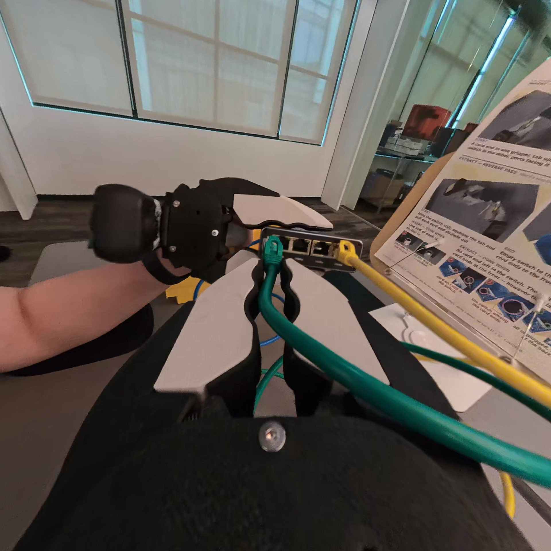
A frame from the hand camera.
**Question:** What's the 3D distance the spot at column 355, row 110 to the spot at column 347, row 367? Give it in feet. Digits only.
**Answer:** 12.1

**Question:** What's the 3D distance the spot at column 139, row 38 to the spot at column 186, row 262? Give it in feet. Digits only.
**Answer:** 9.2

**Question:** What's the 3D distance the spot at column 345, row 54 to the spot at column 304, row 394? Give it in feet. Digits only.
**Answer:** 12.3

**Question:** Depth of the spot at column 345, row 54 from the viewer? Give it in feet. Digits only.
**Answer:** 8.8

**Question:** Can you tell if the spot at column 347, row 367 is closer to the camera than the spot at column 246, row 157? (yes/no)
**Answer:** Yes

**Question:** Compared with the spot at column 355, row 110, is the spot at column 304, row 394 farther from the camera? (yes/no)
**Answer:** No

